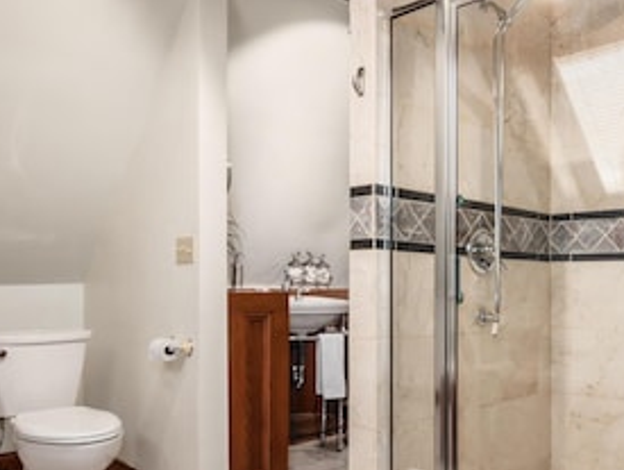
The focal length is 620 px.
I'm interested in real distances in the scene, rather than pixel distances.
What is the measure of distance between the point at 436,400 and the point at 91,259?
2.20 meters

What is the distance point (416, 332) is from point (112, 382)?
5.99 ft

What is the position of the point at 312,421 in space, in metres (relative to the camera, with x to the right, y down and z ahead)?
(0.03, 1.19, 3.94)

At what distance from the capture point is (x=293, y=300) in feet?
10.9

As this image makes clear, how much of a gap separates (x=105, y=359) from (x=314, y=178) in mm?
1405

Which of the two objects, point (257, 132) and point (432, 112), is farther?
point (257, 132)

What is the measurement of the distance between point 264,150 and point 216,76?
58 cm

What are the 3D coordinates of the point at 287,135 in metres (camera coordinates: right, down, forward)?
(-0.09, -0.49, 3.29)

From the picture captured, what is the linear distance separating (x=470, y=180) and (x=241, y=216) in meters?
1.44

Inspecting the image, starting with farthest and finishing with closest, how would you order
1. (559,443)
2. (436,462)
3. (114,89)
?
(114,89) > (559,443) > (436,462)

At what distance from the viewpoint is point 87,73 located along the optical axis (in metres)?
2.93

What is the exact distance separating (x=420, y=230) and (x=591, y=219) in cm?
88

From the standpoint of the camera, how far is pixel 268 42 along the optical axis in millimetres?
3078

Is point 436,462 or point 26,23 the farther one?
point 26,23

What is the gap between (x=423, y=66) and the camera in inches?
85.8

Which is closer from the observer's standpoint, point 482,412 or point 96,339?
point 482,412

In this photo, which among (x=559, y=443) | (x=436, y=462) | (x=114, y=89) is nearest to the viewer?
(x=436, y=462)

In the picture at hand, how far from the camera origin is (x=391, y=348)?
2.11 metres

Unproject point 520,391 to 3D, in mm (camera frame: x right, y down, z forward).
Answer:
(856, 642, 2386)

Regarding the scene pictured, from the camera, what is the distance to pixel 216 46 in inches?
109

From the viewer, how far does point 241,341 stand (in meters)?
2.71

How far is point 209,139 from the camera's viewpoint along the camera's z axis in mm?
2701

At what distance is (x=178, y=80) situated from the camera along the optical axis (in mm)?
2875
